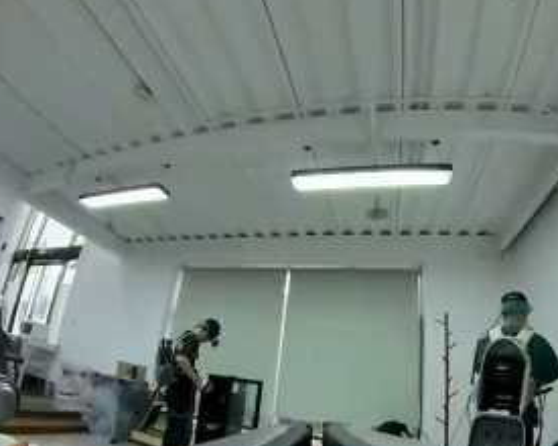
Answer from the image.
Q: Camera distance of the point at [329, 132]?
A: approx. 221.5 cm
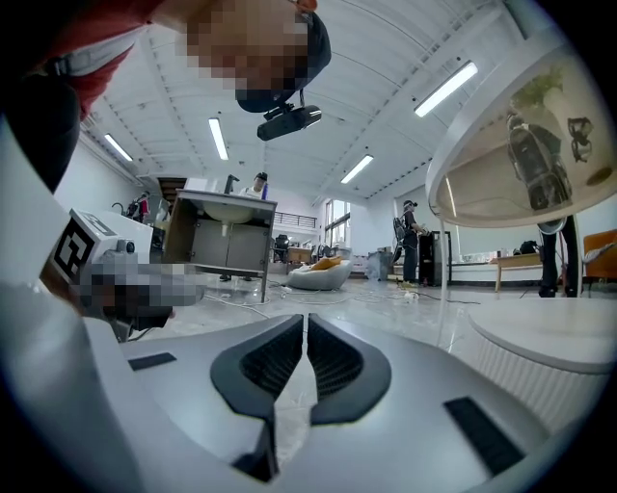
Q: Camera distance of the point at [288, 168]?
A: approx. 382.9 cm
